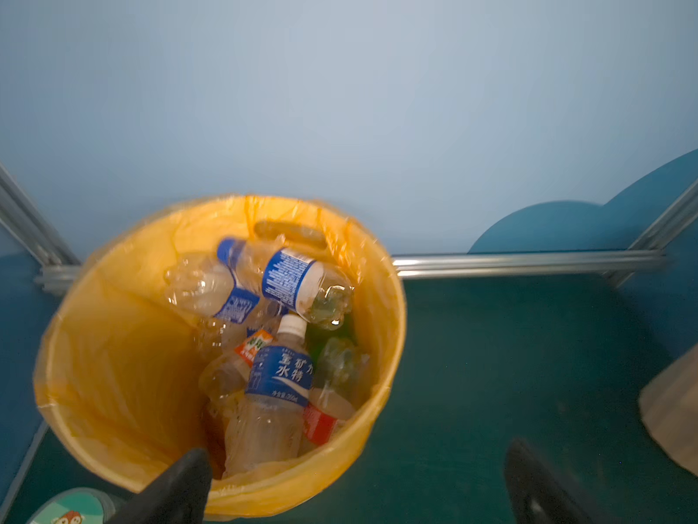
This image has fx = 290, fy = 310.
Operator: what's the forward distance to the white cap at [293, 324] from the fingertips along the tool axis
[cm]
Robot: Around 17.1 centimeters forward.
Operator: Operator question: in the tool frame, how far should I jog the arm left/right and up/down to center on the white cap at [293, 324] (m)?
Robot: Move 0.057 meters left and 0.073 meters down.
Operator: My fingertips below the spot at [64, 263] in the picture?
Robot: Yes.
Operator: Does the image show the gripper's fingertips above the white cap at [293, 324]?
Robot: No.
